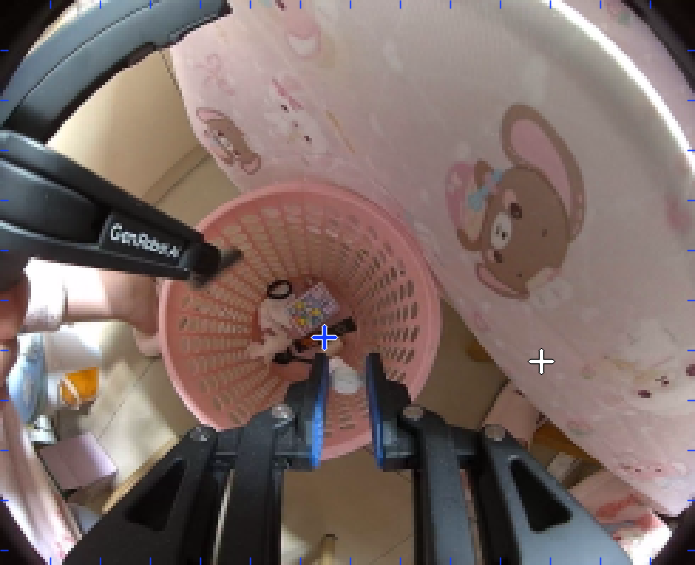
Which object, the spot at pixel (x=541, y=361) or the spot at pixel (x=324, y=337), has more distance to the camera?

the spot at pixel (x=324, y=337)

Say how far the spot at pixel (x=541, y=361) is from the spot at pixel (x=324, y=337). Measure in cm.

32.6 cm

